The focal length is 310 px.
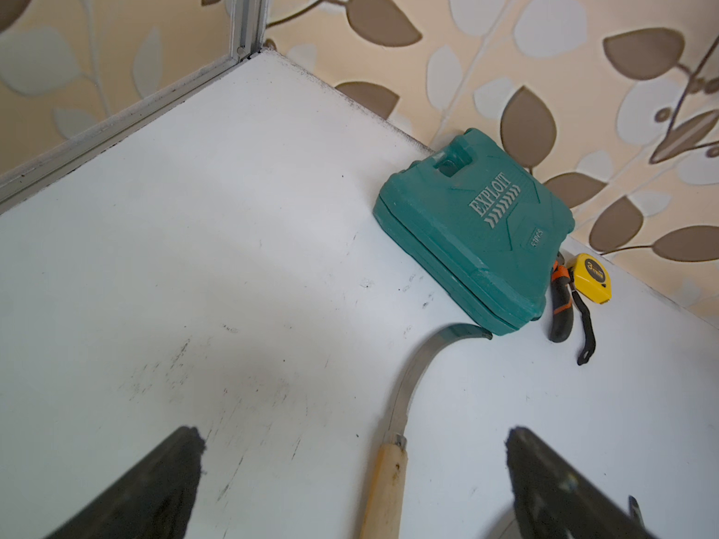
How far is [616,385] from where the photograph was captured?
367 millimetres

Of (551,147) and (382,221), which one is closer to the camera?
(382,221)

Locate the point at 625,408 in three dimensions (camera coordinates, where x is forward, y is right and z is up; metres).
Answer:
(0.352, 0.296, -0.145)

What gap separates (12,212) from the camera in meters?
0.211

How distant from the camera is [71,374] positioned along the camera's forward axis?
0.589ft

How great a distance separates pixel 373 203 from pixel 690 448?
0.445 meters

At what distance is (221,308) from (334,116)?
307 millimetres

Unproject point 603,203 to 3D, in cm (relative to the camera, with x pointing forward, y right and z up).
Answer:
(50.0, 38.7, 9.9)

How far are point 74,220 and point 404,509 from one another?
0.304m

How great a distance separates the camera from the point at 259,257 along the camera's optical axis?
26.8cm

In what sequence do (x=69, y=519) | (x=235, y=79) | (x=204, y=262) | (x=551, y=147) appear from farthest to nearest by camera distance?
(x=551, y=147)
(x=235, y=79)
(x=204, y=262)
(x=69, y=519)

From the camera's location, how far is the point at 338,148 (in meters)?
0.393

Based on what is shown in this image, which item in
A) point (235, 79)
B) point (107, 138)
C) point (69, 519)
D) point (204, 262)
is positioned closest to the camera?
point (69, 519)

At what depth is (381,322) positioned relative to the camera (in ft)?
0.927

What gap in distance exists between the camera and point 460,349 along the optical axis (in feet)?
0.993

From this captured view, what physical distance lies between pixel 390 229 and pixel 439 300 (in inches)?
3.43

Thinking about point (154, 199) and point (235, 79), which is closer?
point (154, 199)

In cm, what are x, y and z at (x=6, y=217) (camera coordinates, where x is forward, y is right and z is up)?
(20.9, -24.3, 3.4)

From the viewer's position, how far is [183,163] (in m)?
0.289

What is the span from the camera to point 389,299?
0.301 meters

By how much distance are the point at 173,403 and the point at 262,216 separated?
16.2 centimetres

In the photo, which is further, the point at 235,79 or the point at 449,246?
the point at 235,79

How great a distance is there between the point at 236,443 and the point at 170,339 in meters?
0.078
